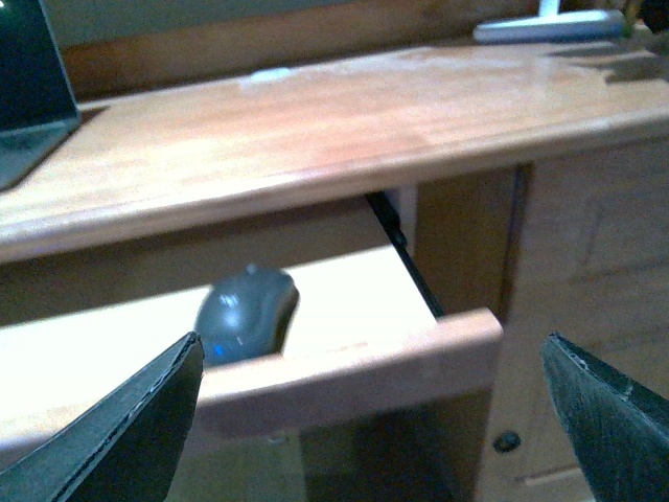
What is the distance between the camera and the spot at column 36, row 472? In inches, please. Around 2.4 in.
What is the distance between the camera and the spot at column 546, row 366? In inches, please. Around 4.0 in.
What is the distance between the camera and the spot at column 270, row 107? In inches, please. Around 20.3 in.
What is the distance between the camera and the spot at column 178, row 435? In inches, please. Around 3.5 in.
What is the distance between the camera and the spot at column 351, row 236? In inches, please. Around 14.4 in.
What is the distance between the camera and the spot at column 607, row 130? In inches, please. Around 14.0 in.
